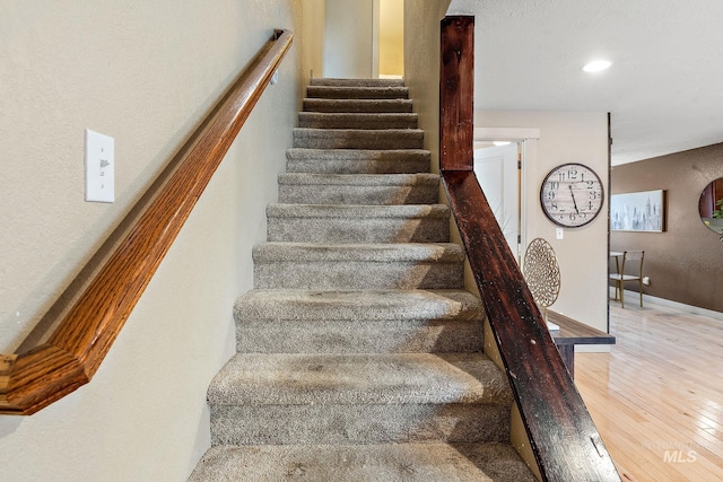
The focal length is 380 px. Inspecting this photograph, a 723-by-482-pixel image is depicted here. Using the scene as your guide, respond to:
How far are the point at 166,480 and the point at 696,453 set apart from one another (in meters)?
2.62

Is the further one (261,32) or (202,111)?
(261,32)

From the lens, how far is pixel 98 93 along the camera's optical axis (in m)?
0.68

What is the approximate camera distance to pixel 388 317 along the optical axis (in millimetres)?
1432

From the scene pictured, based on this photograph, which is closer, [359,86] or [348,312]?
[348,312]

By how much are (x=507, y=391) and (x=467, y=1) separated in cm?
172

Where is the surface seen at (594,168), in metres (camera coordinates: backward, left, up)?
(-3.73, -2.29, 0.71)

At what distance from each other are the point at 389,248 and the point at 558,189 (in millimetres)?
2722

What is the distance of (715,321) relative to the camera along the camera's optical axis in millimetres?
4938

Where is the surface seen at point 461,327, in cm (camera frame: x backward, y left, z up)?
(-145, -38, -33)

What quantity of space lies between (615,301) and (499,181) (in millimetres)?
3985

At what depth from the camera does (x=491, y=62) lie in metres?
2.60

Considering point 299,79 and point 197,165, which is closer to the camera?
point 197,165

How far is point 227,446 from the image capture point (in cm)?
117

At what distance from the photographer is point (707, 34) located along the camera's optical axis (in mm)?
2098

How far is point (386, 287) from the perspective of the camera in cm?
170

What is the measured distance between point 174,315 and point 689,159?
7.01 m

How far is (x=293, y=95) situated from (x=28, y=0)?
219 centimetres

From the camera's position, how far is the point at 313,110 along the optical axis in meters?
3.11

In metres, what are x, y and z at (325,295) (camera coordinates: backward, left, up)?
(-1.55, 0.14, -0.22)

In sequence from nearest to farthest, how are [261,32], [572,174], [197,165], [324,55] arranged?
[197,165] < [261,32] < [572,174] < [324,55]

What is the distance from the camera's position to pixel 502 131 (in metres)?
3.69

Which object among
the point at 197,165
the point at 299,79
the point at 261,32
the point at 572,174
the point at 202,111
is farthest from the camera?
the point at 572,174
